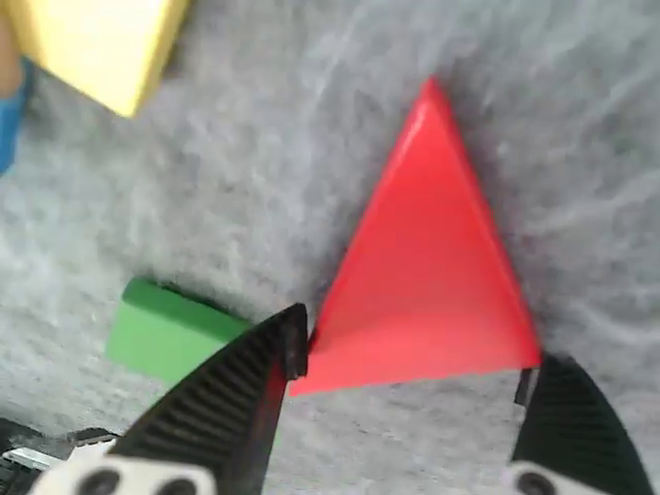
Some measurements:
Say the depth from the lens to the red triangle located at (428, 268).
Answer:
88 mm from the camera.
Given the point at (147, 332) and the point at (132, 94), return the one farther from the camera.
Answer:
It would be the point at (147, 332).
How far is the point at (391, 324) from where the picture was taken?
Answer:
It's roughly 102 mm from the lens.
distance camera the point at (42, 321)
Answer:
I'd say 154 mm.
